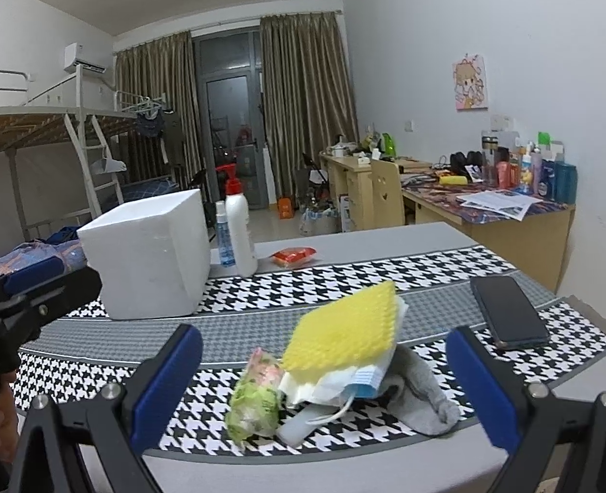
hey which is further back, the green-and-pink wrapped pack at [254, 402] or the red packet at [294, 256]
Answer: the red packet
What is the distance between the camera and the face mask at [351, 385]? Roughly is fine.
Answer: 8 inches
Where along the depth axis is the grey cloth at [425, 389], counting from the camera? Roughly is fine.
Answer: 9 inches
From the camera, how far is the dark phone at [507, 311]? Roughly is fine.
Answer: 12 inches
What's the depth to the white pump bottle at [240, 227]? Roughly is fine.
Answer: 20 inches
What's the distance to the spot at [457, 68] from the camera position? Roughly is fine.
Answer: 52 inches
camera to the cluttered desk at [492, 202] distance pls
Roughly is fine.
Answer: 32 inches
